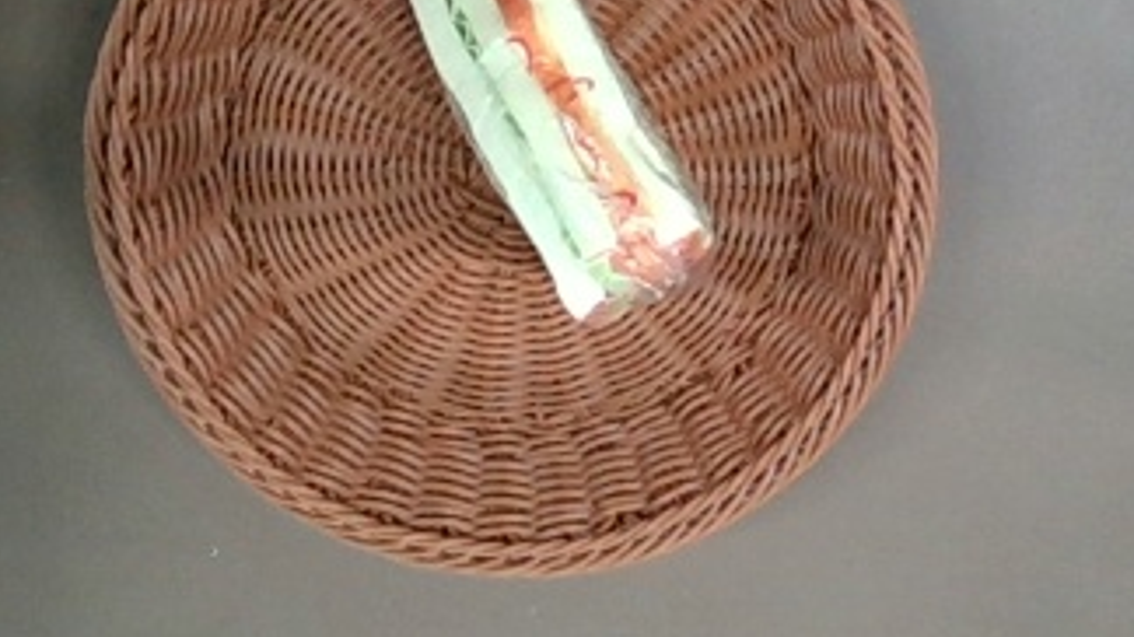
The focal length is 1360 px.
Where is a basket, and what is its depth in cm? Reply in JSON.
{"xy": [330, 288], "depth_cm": 52.1}
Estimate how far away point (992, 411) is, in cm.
55.7
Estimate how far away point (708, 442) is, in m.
0.516
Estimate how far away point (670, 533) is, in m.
0.505
